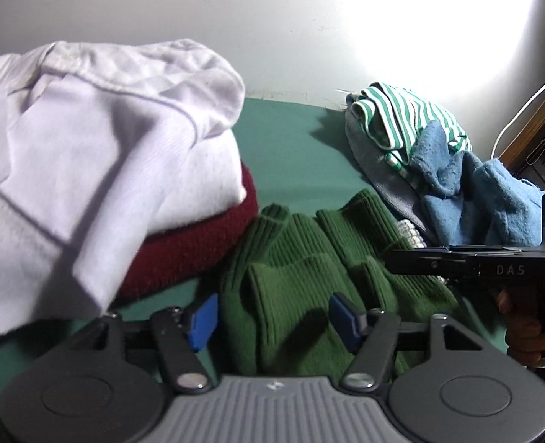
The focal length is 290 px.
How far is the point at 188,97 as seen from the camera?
0.446 feet

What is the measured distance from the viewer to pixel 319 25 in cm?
30.0

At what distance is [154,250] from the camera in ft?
0.42

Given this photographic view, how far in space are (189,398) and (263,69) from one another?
0.36 metres

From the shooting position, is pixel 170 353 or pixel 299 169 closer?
pixel 170 353

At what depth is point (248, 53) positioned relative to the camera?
0.985 feet

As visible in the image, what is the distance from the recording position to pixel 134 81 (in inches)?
5.33

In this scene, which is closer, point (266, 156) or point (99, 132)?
point (99, 132)

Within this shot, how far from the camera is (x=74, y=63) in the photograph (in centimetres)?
12.5

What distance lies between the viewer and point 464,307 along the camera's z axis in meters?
0.25

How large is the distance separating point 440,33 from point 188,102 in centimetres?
49.2

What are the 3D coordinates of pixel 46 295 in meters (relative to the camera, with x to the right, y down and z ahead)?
(-0.101, 0.032, 0.095)

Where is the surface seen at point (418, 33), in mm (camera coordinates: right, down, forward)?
(240, -314, 352)

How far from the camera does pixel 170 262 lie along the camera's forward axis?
0.14 m

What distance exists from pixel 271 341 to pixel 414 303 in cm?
11.0

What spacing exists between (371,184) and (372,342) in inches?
10.63

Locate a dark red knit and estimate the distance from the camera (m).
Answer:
(200, 238), 0.146 m

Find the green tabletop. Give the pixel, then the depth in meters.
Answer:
(292, 142), 0.312 meters

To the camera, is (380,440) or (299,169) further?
(299,169)
